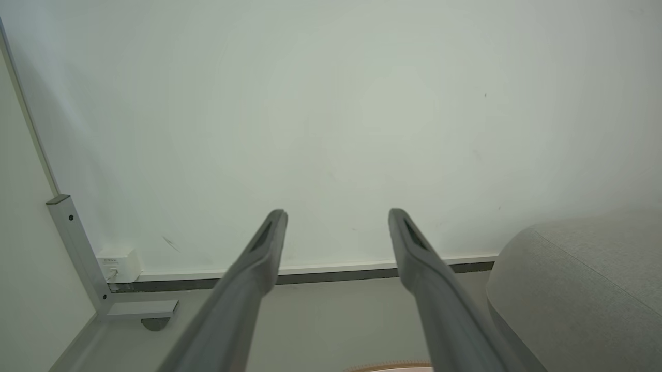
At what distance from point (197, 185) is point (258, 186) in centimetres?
15.7

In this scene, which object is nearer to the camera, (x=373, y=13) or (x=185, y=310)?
(x=373, y=13)

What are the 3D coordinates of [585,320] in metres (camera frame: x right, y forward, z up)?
(0.433, 0.408, -0.212)

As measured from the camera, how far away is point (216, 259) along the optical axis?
75.5cm

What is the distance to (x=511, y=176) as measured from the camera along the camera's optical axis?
2.508 feet

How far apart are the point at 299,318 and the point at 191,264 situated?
36.4 cm

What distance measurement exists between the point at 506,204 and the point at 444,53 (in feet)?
1.682

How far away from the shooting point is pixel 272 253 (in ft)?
0.280

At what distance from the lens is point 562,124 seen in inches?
28.05

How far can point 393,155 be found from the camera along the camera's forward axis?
0.691 m

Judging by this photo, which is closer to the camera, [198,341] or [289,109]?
[198,341]

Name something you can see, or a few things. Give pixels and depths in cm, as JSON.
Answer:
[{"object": "seat", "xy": [585, 289], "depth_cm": 42.1}]

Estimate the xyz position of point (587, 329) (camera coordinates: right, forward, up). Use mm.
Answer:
(433, 402, -225)

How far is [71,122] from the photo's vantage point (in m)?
0.562

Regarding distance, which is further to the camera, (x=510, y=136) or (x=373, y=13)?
(x=510, y=136)

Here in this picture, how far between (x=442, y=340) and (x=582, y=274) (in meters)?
0.576

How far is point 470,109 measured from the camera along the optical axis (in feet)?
2.180

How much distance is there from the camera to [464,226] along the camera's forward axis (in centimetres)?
81.8
